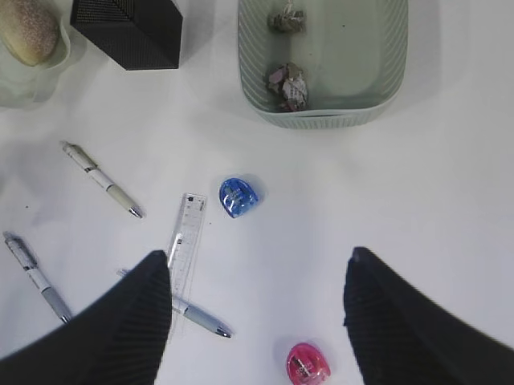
What two moves in the plane at right angles to the fingers would put the TCP in line with the sage-green basket @ <350, 48>? A rough figure will do. -> Translate 11 cm to the right and 2 cm up.
how far r the fingers from the pen holder @ <138, 32>
A rough figure will do. -> approx 35 cm
Along the gripper's forward direction, how far do the fingertips have left to the sage-green basket @ <350, 48>? A rough figure will do. -> Approx. 36 cm.
